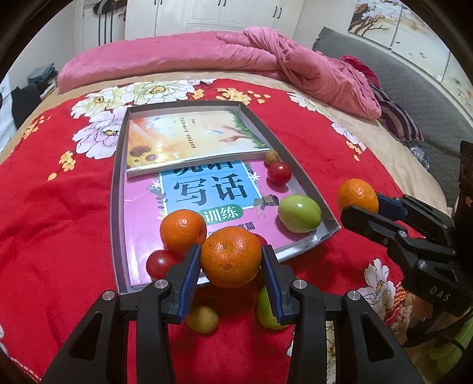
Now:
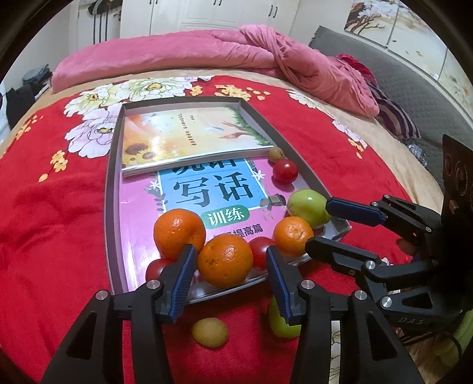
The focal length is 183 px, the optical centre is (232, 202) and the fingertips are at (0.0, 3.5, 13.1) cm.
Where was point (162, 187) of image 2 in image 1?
[163, 187]
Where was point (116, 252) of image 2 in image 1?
[120, 245]
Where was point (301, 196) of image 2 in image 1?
[291, 202]
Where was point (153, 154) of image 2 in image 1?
[156, 156]
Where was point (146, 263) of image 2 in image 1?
[147, 255]
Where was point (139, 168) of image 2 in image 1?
[143, 169]
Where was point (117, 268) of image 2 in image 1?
[121, 258]
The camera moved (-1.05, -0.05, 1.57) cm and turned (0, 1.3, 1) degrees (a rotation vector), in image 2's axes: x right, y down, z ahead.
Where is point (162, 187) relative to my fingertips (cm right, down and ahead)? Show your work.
In image 1: (163, 187)
Lens distortion: small
Corrected for the turn = (163, 187) rotated by (0, -1.3, -1) degrees = (158, 188)
Disparity in x = 158 - 162 = -4 px, too small to triangulate
Depth by eye ≈ 18.5 cm
Right of the camera ≈ -7.6 cm
Down from the camera ≈ -1.6 cm
Offset = (right, down, depth) - fingertips = (-7.6, -1.6, 18.5) - (0.0, 3.5, 13.1) = (-7.6, -5.1, 5.4) cm
Would the fingertips close on that exact spot? no
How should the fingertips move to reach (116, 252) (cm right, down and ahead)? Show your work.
In image 1: (120, 245)
Lens distortion: too large to triangulate
Depth by eye ≈ 12.1 cm
Right of the camera ≈ -9.4 cm
Down from the camera ≈ 4.1 cm
Offset = (right, down, depth) - fingertips = (-9.4, 4.1, 12.1) - (0.0, 3.5, 13.1) = (-9.4, 0.6, -1.0) cm
Would the fingertips close on that exact spot? no
